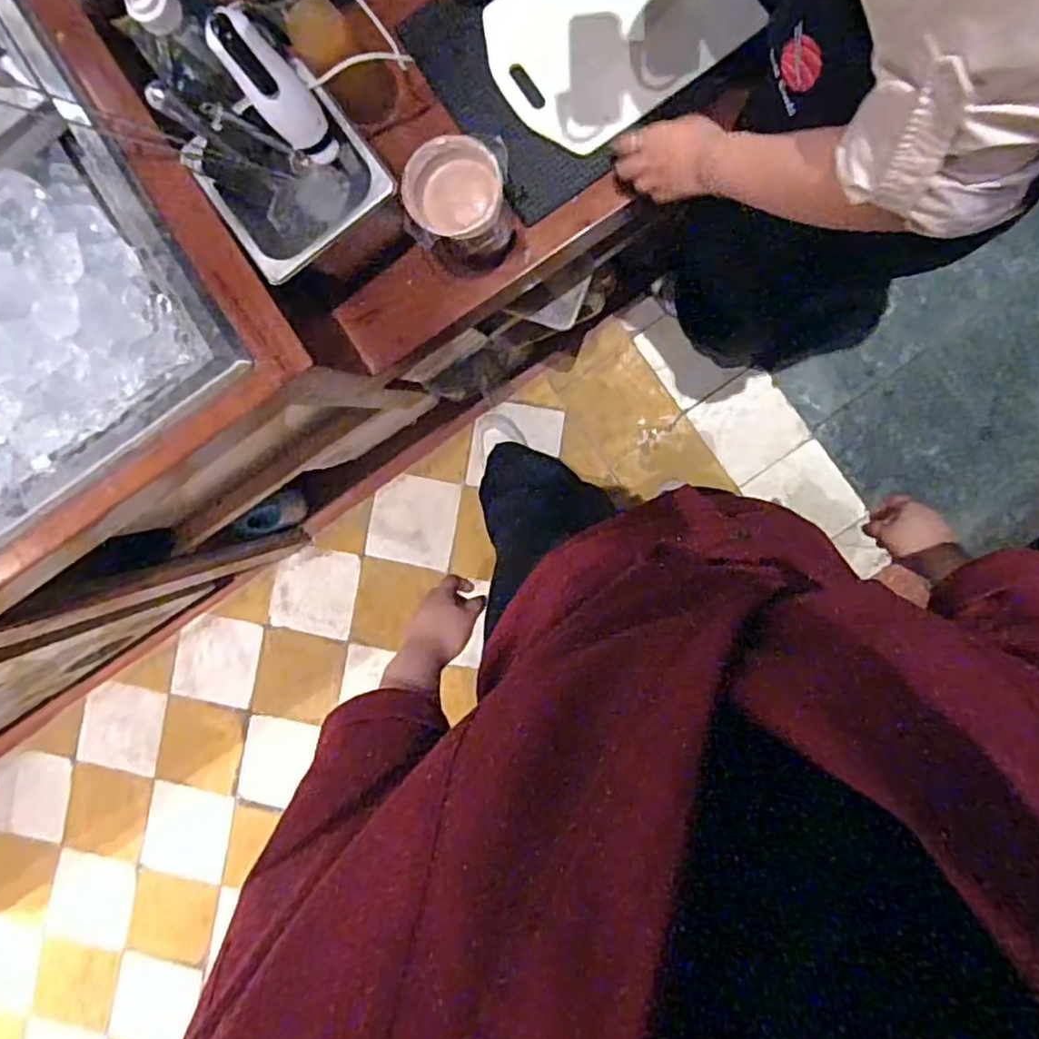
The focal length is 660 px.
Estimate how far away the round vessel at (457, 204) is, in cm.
71.4
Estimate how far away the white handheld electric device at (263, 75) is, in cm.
61.6
